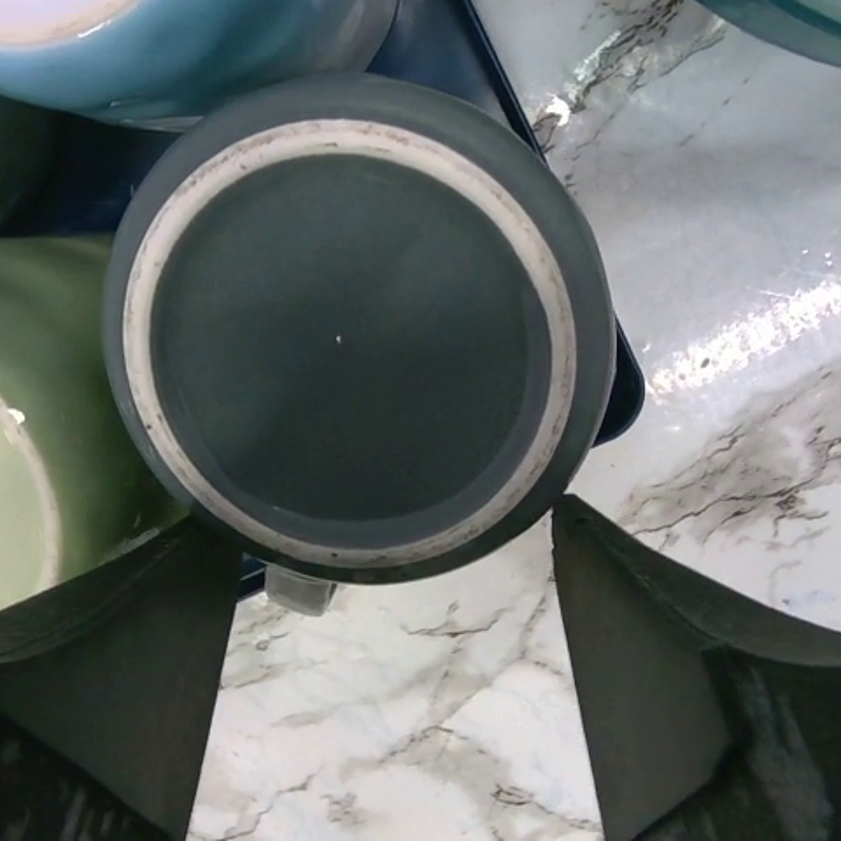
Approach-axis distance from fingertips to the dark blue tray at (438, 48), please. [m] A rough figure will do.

0.10 metres.

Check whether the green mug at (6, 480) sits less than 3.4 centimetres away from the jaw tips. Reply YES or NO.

NO.

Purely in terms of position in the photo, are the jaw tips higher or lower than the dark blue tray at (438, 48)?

Lower.

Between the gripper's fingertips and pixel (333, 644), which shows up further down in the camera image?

Pixel (333, 644).

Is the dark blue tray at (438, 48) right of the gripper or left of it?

Right.

